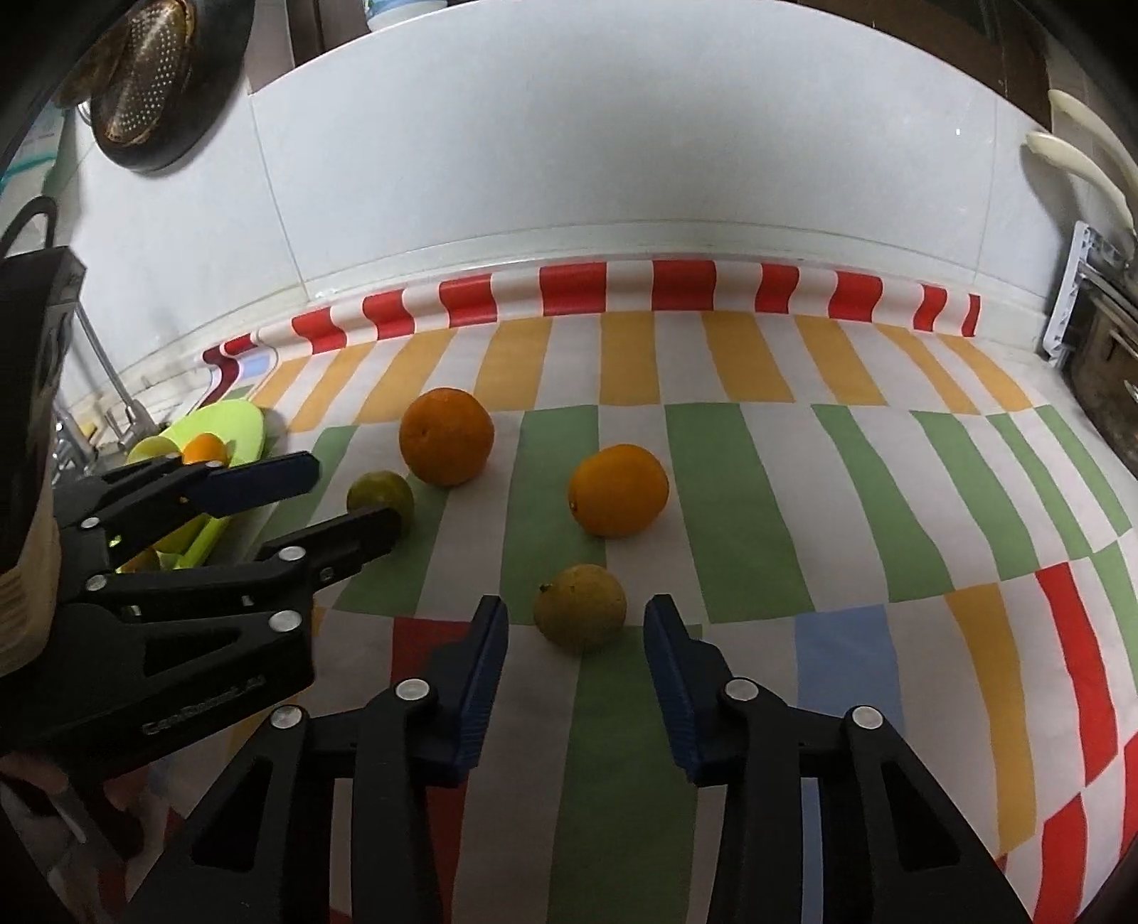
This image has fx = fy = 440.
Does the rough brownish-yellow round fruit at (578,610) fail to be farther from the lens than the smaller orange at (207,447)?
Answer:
yes
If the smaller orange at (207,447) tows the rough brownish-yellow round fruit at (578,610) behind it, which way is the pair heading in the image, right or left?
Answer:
left
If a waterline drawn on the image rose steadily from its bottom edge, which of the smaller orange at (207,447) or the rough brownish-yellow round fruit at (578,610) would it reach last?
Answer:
the smaller orange
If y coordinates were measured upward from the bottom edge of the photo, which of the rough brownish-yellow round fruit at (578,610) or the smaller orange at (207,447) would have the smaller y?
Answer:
the rough brownish-yellow round fruit
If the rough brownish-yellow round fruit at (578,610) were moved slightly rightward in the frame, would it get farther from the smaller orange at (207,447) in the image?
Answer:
yes
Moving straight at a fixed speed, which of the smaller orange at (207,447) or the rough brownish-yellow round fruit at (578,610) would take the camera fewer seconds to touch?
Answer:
the rough brownish-yellow round fruit
